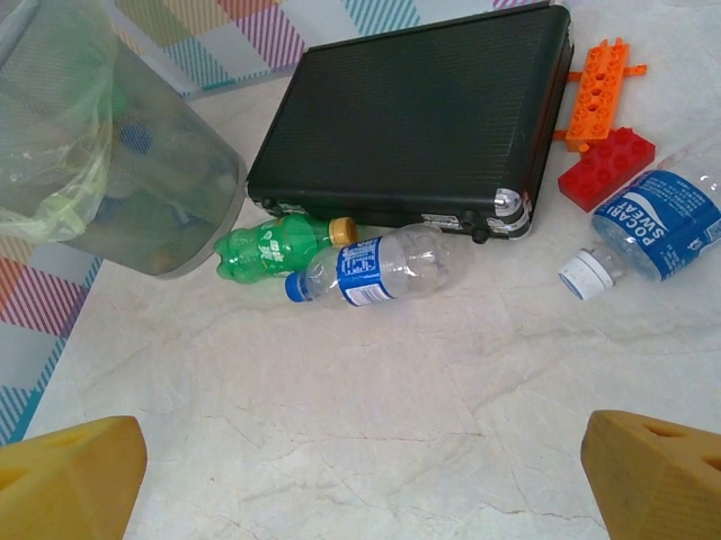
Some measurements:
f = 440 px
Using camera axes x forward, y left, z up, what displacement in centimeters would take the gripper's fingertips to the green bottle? (34.0, 8.4, 5.8)
